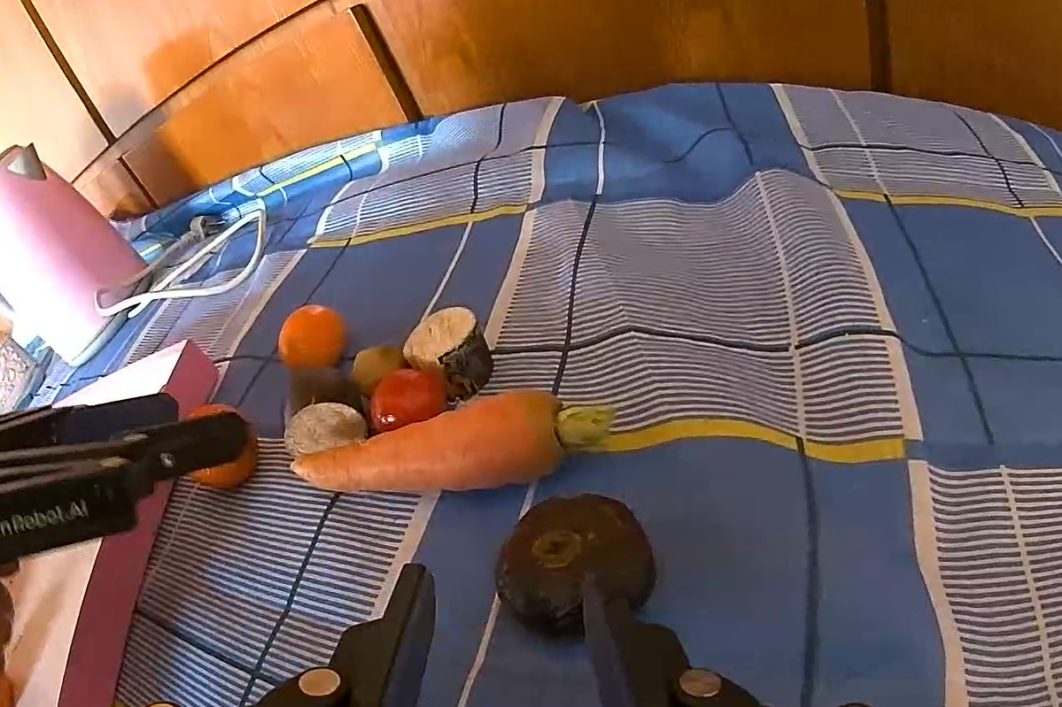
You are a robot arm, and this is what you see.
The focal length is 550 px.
How far does the camera sit from the blue checked bedsheet @ <910, 357> (metres)? Answer: 0.159
Find the true width of the carrot @ <512, 436>. Report lengths in metres. Answer: 0.026
What's the camera's distance to the orange @ <310, 337> (metres)? Answer: 0.247
How distant is the dark round fruit @ <566, 544> from the orange @ <310, 337> (metres)? Answer: 0.169
